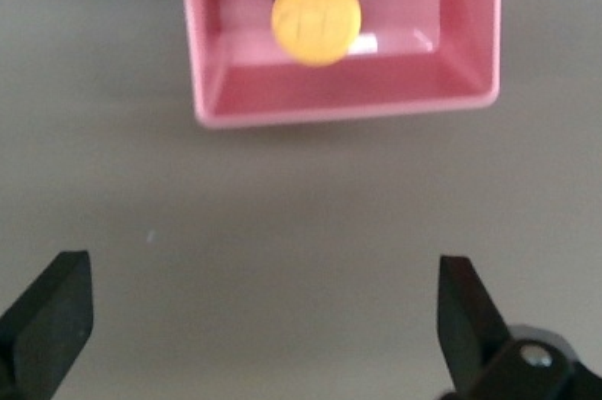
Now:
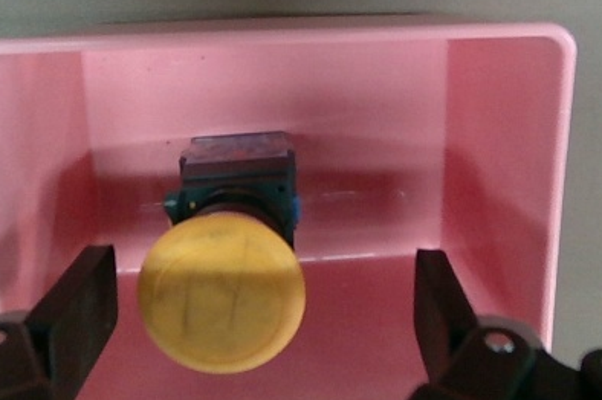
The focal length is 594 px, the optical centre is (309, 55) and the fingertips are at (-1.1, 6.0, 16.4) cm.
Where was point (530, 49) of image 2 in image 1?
out of view
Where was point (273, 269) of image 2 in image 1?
[344, 0]
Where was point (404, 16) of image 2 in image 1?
out of view
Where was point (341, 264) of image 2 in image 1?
[376, 58]
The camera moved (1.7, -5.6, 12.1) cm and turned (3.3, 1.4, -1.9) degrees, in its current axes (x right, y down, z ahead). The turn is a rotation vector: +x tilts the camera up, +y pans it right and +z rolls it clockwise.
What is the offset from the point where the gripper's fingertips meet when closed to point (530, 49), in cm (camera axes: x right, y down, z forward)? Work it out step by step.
Match in image 1: out of view, so can't triangulate
Estimated depth ≈ 15.7 cm
Right of the camera = (x − centre x) × depth / focal length = (530 − 309) × 15.7 / 594 = 5.8 cm
Down from the camera = (y − centre y) × depth / focal length = (49 − 55) × 15.7 / 594 = -0.2 cm
From the fingertips = (right, down, depth) − fingertips = (5.8, -0.2, 15.7) − (-1.1, 6.0, 16.4) = (6.9, -6.2, -0.7) cm
If I closed now, would that point be between the fingertips? no
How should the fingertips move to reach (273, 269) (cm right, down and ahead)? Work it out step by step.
Match in image 1: (344, 0)
Lens distortion: small
Without the rotation = (344, 0) rotated by (-3.3, -1.4, 1.9) degrees = (331, 35)
Parallax in y = 35 − 269 = -234 px
Pixels from centre = 35 − 55 = -20 px
Depth = (focal length × move down − pixels from centre × move ahead) / parallax = (594 × (-5.6) − (-20) × 12.1) / (-234) = (-3326.4 − (-242)) / (-234) = -3084.4 / (-234) = 13.2 cm
Right of the camera = (x − centre x) × depth / focal length = (273 − 309) × 13.2 / 594 = -0.8 cm
Down from the camera = (y − centre y) × depth / focal length = (269 − 55) × 13.2 / 594 = 4.8 cm
From the fingertips = (right, down, depth) − fingertips = (-0.8, 4.8, 13.2) − (-1.1, 6.0, 16.4) = (0.3, -1.2, -3.2) cm
If I closed now, would that point be between the fingertips? maybe
